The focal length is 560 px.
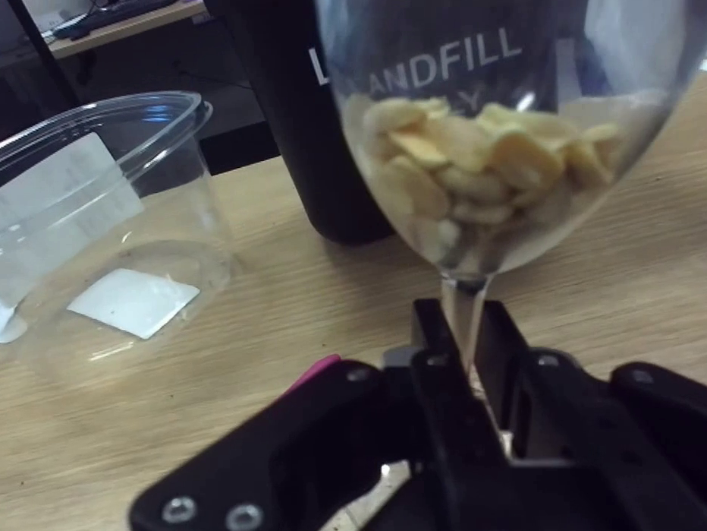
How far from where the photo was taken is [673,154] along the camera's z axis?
0.344m

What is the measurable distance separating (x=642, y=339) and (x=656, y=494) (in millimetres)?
186

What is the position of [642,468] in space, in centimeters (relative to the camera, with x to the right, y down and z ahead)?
(4.4, 3.1, 8.4)

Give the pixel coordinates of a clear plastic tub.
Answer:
(128,216)

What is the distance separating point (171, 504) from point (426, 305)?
0.097 m

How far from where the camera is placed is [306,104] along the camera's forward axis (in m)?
0.284

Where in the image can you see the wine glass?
(500, 158)

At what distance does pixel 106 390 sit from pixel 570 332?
0.831 ft

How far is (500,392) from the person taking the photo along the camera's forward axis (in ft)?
0.466

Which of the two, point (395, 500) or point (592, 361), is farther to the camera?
point (592, 361)

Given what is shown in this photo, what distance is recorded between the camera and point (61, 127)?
42.2 cm

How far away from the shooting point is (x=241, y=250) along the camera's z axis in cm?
40.3

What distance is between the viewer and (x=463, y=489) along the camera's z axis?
0.078 metres

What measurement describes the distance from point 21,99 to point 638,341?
1.635 metres

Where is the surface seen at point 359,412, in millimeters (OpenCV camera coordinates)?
(1, 30, 113)

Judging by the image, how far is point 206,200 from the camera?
0.346 metres

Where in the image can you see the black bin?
(288, 93)

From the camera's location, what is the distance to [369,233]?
0.351 metres

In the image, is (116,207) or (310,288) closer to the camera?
(116,207)

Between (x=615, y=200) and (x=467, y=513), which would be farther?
(x=615, y=200)
